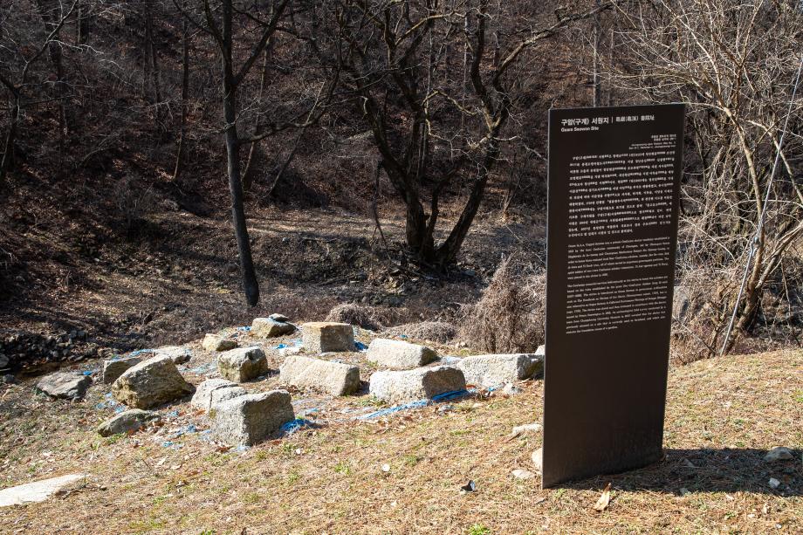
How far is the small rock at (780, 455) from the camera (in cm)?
466.4
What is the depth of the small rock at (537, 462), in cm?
481.8
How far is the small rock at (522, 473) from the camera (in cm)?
470.3
